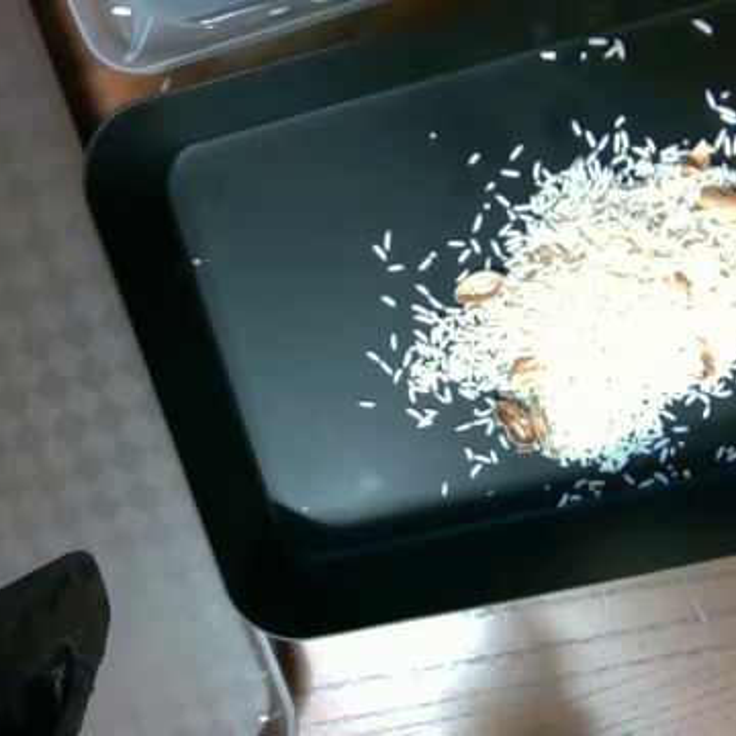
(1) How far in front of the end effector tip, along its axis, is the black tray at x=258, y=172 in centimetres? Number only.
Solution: 17.1
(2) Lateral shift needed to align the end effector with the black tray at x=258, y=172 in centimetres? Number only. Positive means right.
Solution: -5.8
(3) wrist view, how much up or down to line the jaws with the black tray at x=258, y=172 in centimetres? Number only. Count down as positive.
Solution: -3.5
